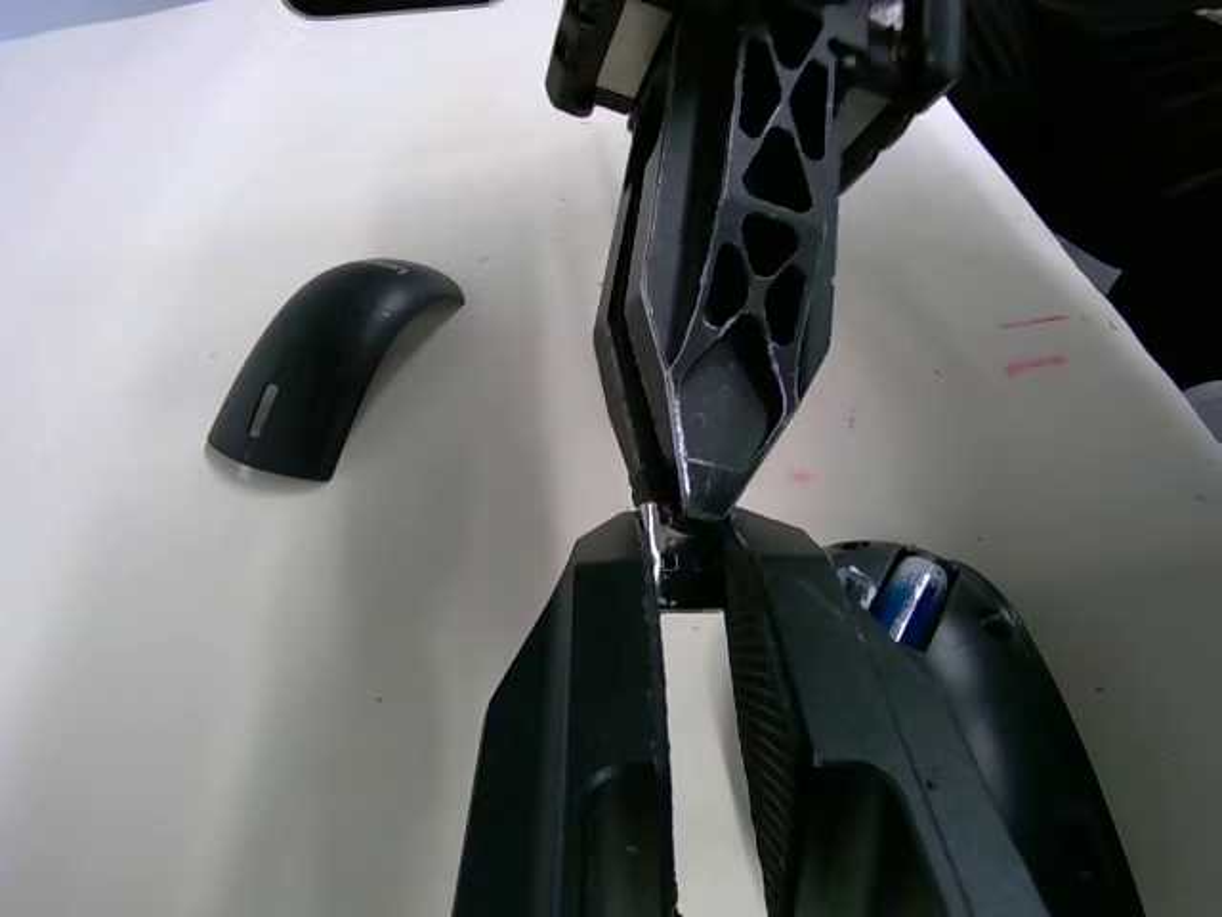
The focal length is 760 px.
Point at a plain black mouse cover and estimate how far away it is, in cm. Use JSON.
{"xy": [329, 363], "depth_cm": 26.3}
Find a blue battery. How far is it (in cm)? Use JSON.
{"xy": [915, 595], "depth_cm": 17.7}
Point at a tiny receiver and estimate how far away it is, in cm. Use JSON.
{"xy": [657, 541], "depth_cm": 9.2}
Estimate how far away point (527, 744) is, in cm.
6.4
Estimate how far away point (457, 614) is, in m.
0.223
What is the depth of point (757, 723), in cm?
7.5
